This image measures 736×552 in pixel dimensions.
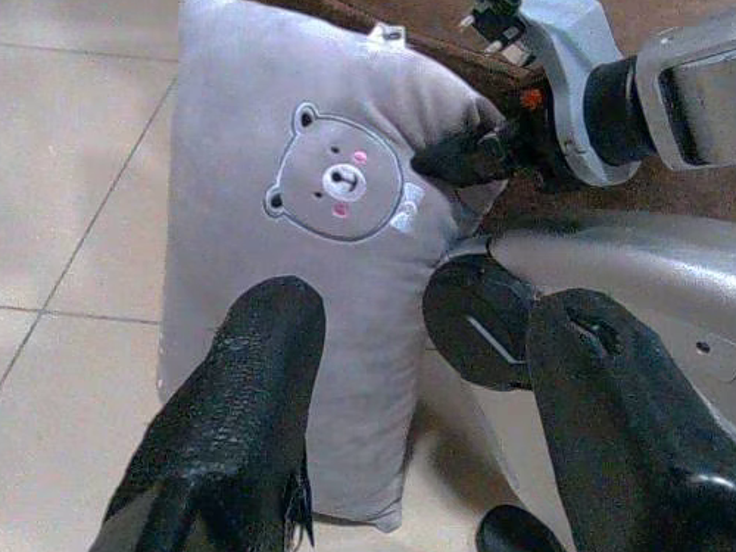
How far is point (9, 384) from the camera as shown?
0.62m

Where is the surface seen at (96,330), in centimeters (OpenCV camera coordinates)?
(-30.2, 6.0, 67.3)

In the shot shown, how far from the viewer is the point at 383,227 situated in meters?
0.38

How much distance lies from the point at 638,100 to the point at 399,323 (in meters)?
0.22

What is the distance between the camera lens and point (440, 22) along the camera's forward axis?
1.287ft

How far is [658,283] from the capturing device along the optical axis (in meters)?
0.27

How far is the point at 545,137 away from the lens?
0.950 feet

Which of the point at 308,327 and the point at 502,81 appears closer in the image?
the point at 308,327

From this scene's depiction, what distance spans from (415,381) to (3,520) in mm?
386

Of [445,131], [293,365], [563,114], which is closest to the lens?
[293,365]

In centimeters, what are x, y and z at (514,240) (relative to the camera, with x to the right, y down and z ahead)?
(8.2, -2.0, 33.6)

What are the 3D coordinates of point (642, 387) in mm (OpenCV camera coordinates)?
(32, 13, 70)

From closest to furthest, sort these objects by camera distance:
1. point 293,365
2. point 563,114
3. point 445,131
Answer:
point 293,365 < point 563,114 < point 445,131

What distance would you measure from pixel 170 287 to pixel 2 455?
0.27 meters

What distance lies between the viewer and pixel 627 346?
75 millimetres

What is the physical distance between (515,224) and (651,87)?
4.79 inches

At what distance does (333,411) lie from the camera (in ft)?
1.52

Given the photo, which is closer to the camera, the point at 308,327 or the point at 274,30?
the point at 308,327

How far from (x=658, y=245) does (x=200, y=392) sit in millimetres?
264

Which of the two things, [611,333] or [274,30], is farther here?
[274,30]

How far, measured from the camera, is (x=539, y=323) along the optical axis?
0.323 feet

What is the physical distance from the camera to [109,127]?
34.71 inches

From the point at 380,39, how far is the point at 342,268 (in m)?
0.14
